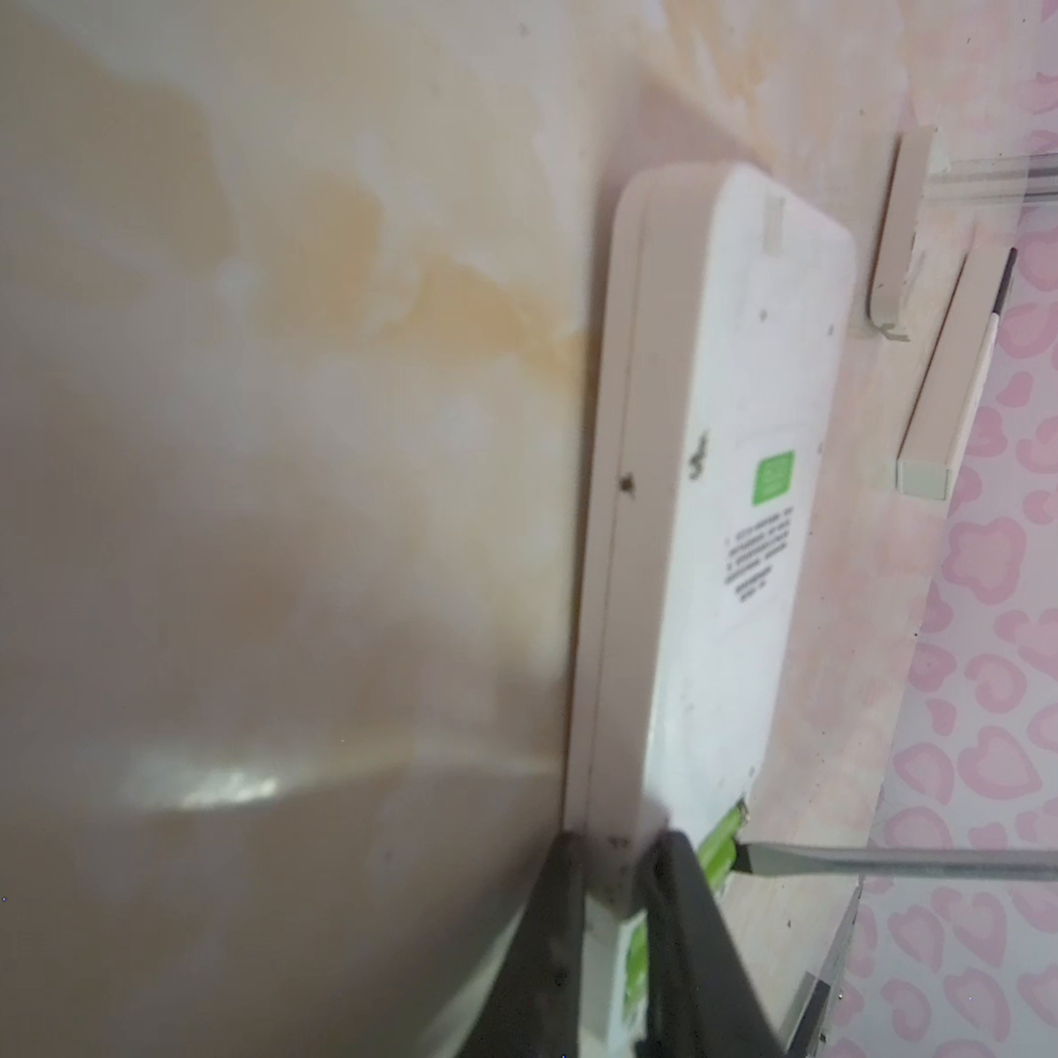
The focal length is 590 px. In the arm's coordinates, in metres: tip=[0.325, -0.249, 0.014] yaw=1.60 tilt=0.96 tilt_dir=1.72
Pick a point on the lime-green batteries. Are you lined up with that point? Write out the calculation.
Lime-green batteries: at (718, 847)
Where the gripper would land, going straight down: (610, 871)
Error right in the picture ≈ 0.026 m
Error up in the picture ≈ -0.014 m (measured in the arm's xy plane; from this camera angle, the point appears above the landing spot)
Picture right, in the arm's axes = (cos(yaw), sin(yaw)) = (cos(1.60), sin(1.60)) = (-0.029, 1.000)
Picture up, in the arm's axes = (-sin(yaw), cos(yaw)) = (-1.000, -0.029)
Move = error right · picture right + error up · picture up = 0.026 · (-0.029, 1.000) + (-0.014) · (-1.000, -0.029) = (0.013, 0.026) m
New position = tip + move = (0.325, -0.249) + (0.013, 0.026) = (0.338, -0.223) m
Length of the move = √(0.013² + 0.026²) = 0.029 m
Lined up (within 0.02 m)? 0.029 ≥ 0.02, so no
